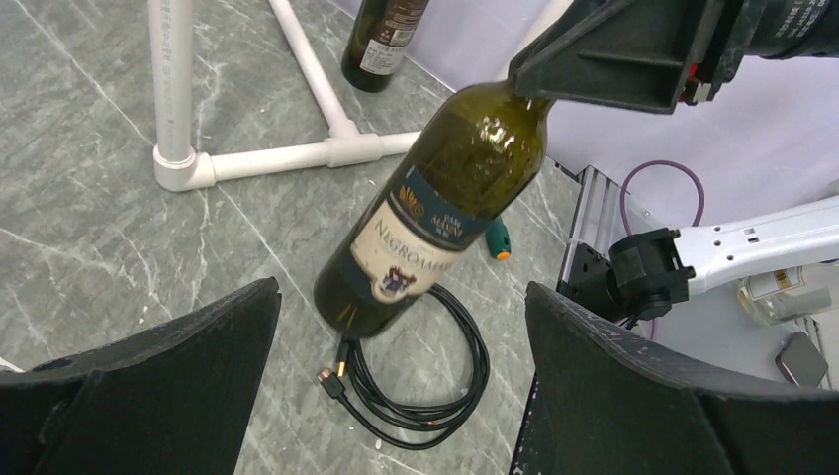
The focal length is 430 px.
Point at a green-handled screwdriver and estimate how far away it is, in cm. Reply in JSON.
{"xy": [497, 246], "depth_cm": 53.4}
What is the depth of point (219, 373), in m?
0.10
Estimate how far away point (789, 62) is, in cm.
54.0
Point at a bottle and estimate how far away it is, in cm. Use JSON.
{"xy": [470, 163], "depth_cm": 24.7}
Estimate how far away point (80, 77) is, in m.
0.43
